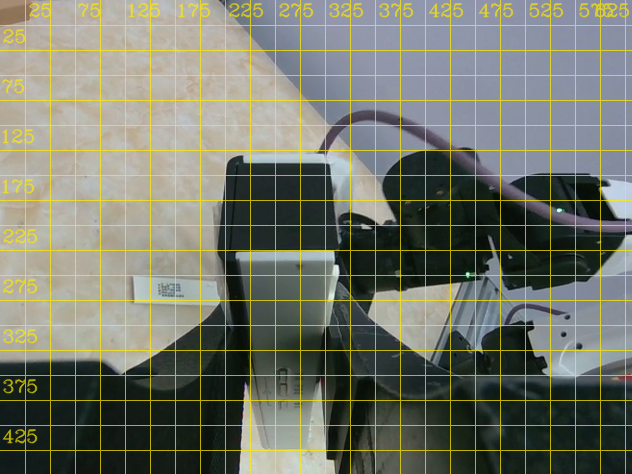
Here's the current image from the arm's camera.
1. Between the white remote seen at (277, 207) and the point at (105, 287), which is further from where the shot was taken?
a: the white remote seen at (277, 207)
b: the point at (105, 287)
b
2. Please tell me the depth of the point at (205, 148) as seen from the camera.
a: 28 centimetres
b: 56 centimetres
b
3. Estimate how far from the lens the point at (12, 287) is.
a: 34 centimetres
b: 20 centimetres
a
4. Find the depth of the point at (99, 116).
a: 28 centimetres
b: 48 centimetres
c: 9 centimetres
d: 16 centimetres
b
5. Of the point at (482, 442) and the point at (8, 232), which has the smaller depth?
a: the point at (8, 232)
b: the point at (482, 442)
b
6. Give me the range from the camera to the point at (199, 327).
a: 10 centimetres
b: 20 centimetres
a
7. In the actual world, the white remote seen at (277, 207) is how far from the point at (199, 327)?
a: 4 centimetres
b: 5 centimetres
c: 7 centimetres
a
